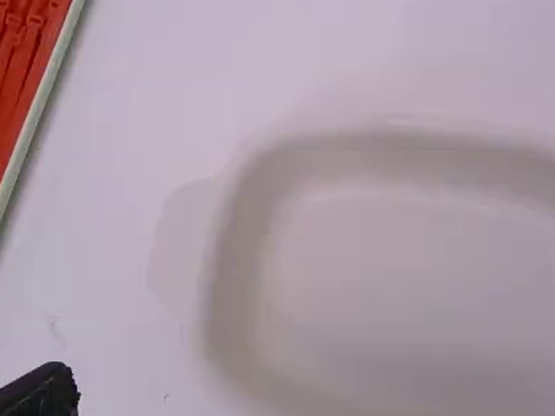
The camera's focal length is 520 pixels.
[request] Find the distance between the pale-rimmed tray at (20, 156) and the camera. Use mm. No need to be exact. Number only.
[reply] 323
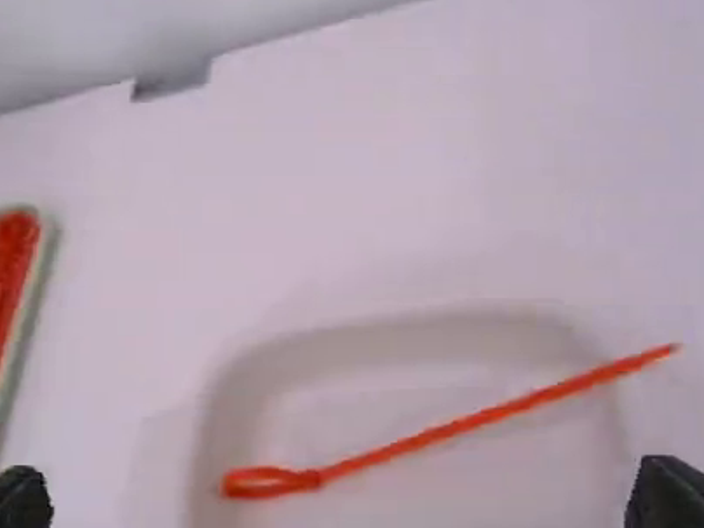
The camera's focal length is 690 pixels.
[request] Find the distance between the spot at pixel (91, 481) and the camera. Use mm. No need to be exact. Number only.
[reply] 354
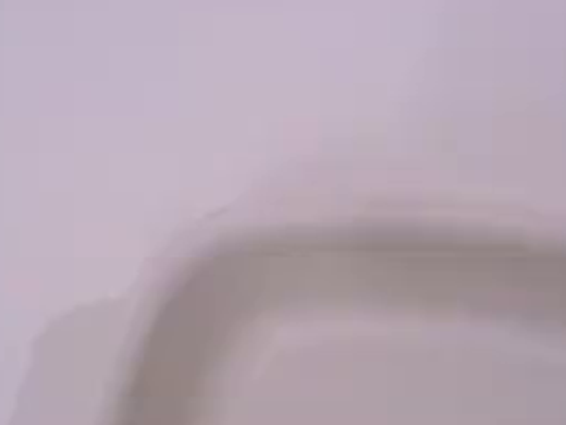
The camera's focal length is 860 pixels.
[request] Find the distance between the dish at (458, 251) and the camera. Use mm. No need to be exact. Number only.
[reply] 252
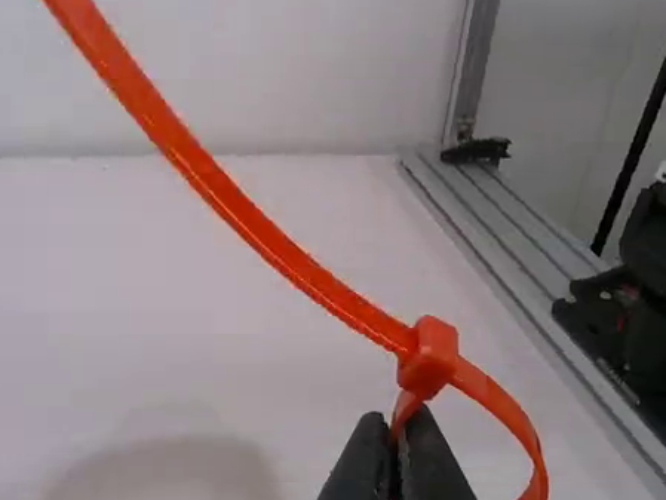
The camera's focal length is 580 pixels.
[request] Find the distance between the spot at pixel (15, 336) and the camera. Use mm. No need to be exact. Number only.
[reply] 496
